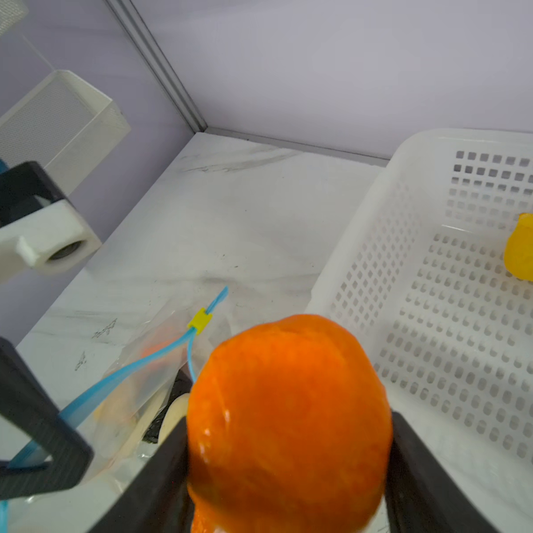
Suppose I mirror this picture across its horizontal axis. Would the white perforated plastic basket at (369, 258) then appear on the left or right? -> Right.
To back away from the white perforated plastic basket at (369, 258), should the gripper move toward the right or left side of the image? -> Left.
